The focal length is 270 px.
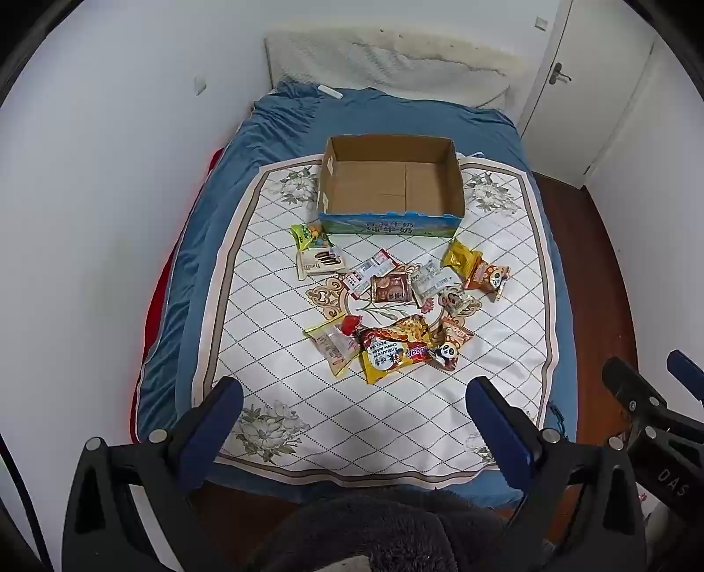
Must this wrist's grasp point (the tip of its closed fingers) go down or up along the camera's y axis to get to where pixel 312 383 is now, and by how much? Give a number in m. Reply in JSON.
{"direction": "down", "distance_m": 0.135}

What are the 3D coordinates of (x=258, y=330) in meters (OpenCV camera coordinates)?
(-0.196, 0.069, 0.528)

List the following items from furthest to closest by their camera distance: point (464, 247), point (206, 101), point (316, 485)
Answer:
point (206, 101) → point (464, 247) → point (316, 485)

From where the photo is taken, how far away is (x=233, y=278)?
56.9 cm

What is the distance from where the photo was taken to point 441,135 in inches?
44.07

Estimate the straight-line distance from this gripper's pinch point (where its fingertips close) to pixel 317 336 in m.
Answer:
0.415

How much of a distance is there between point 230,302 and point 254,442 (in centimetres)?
30.2

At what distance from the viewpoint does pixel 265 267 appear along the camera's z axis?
0.587 meters

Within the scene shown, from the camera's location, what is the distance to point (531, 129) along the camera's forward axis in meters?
1.368

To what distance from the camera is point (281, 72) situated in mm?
1215

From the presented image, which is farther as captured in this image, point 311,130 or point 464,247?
point 311,130

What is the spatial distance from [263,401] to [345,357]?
0.614ft

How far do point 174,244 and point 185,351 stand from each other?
53.0 centimetres

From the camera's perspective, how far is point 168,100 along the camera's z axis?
0.566 m

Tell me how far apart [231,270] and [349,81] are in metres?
1.493

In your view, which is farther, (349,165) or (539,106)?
(539,106)

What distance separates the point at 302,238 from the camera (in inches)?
24.81

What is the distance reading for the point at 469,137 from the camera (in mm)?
1111

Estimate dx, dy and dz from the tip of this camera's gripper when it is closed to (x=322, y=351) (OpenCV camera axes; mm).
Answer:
(-62, 75, 399)

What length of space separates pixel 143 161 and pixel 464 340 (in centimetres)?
103.6

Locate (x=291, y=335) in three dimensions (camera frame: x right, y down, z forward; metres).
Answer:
(-0.126, 0.079, 0.531)

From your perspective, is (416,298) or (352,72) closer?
(416,298)

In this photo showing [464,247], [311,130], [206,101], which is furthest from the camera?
[311,130]

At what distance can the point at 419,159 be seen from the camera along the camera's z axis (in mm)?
668

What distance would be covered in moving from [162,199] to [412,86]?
1492 millimetres

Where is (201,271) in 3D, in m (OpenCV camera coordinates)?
(-0.368, -0.061, 0.574)

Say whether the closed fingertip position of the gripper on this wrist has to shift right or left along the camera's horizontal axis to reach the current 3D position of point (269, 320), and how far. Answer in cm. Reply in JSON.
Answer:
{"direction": "left", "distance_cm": 17.4}
